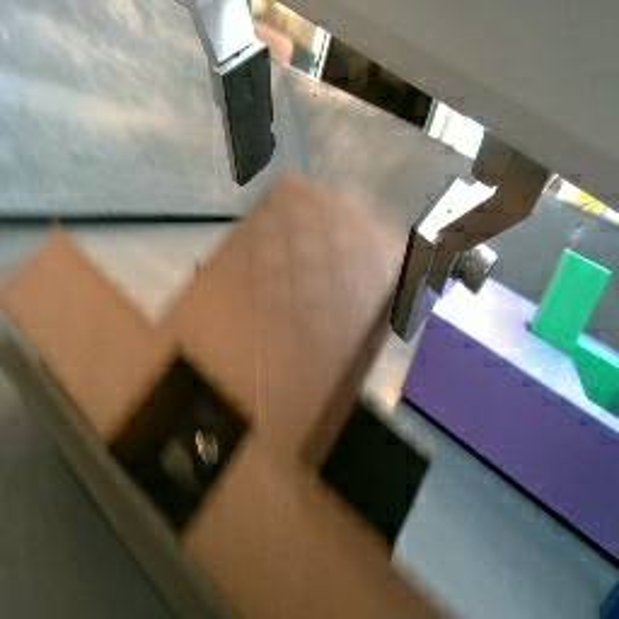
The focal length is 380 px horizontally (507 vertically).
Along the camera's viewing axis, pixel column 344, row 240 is 13.9 centimetres out.
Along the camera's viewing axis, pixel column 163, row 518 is 12.8 centimetres out.
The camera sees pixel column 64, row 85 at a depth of 28.7 centimetres.
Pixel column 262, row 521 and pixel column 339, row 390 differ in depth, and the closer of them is pixel column 262, row 521.
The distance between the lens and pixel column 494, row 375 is 23.1 centimetres.
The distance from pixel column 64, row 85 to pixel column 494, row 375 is 34.6 centimetres.
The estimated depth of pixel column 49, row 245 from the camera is 14.9 centimetres.
